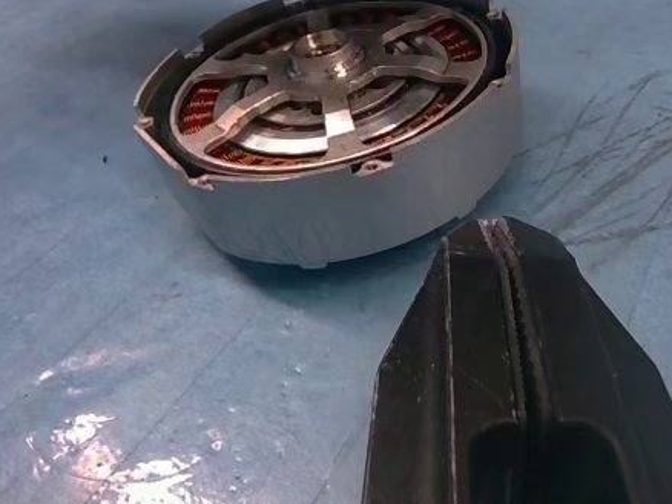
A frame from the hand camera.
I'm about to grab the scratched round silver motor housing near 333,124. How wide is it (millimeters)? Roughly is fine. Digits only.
77
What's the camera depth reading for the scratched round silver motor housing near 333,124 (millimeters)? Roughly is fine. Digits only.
129
